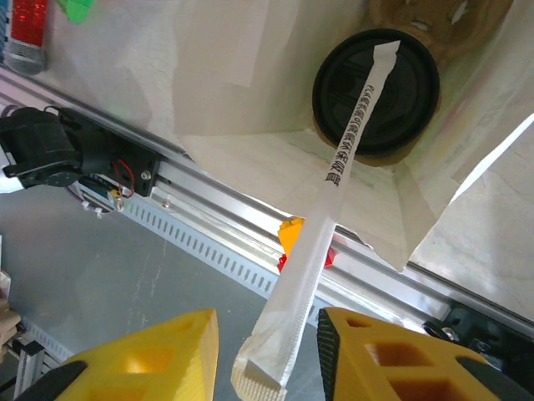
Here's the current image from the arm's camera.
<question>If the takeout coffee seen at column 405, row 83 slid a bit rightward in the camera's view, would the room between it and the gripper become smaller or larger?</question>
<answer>larger</answer>
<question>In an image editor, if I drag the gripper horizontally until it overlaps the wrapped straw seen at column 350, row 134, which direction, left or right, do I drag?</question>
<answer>right</answer>
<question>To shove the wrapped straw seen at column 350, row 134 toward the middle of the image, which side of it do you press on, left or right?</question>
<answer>right</answer>
